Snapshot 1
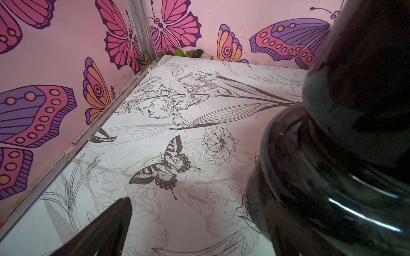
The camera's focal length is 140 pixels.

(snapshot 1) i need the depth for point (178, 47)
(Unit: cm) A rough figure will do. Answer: Its depth is about 43 centimeters.
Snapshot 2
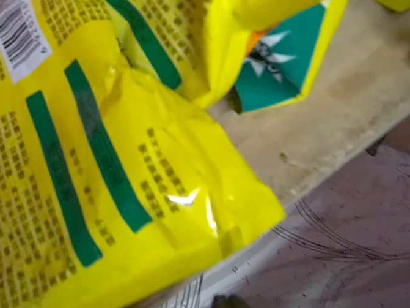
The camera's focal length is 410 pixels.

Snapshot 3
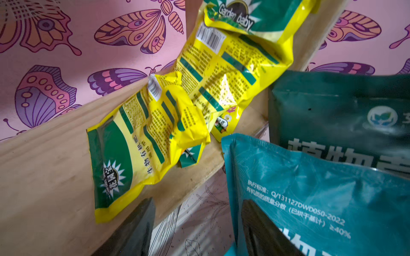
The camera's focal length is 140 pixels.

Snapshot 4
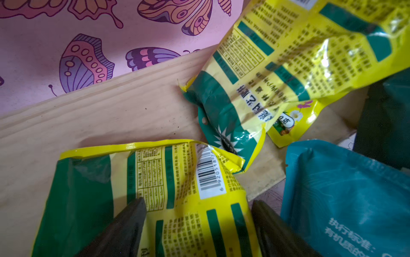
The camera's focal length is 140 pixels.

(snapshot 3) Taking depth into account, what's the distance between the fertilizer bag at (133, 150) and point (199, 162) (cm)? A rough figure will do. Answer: Best guess: 7 centimeters.
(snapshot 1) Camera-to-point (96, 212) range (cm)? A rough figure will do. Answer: 16 centimeters, roughly.
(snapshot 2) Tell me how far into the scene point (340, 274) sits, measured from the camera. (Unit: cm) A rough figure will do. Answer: I'd estimate 33 centimeters.
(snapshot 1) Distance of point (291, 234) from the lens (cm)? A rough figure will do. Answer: Roughly 7 centimeters from the viewpoint.
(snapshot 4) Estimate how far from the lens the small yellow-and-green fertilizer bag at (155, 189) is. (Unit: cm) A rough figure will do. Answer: That's 10 centimeters.
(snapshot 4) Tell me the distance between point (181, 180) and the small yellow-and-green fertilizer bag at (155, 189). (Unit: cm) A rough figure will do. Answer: That's roughly 2 centimeters.
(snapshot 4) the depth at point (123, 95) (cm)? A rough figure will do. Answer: Approximately 17 centimeters.
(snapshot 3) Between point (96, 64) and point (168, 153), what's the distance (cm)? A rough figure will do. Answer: Roughly 36 centimeters in a straight line.
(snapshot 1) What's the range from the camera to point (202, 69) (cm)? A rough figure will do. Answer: Approximately 36 centimeters.
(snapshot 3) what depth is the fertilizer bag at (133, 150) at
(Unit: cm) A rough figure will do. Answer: Maybe 15 centimeters.
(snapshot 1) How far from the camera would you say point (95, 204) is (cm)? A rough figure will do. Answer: Its depth is about 17 centimeters.
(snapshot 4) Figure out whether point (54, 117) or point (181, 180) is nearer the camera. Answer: Point (181, 180) is nearer.
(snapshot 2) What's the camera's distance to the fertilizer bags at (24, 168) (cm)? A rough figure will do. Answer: Close to 10 centimeters.
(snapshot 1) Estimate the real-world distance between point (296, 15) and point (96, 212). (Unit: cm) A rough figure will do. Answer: It comes to 48 centimeters.
